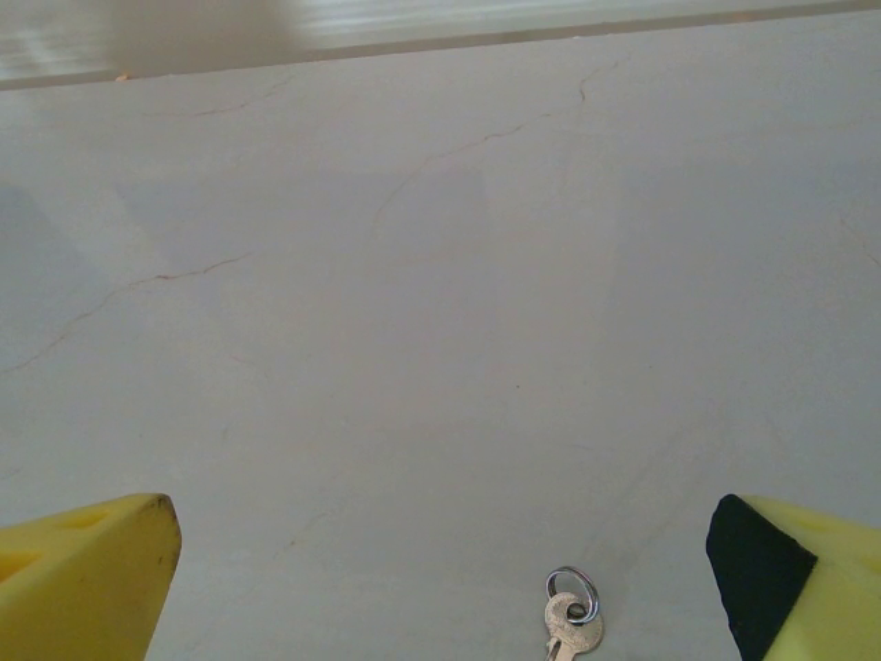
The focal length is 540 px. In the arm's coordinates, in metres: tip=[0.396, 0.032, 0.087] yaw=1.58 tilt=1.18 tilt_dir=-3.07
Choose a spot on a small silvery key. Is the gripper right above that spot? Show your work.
Small silvery key: pixel (573, 618)
Spot straight below the gripper: (483, 624)
Error right in the picture ≈ 0.024 m
Error up in the picture ≈ 0.001 m
Picture right, in the arm's axes = (cos(yaw), sin(yaw)) = (cos(1.58), sin(1.58)) = (-0.009, 1.000)
Picture up, in the arm's axes = (-sin(yaw), cos(yaw)) = (-1.000, -0.009)
Move = error right · picture right + error up · picture up = 0.024 · (-0.009, 1.000) + 0.001 · (-1.000, -0.009) = (-0.001, 0.024) m
Goal = tip + move = (0.396, 0.032) + (-0.001, 0.024) = (0.395, 0.056) m
Distance to move = √((-0.001)² + 0.024²) = 0.024 m
Lined up (within 0.02 m)? 0.024 ≥ 0.02, so no
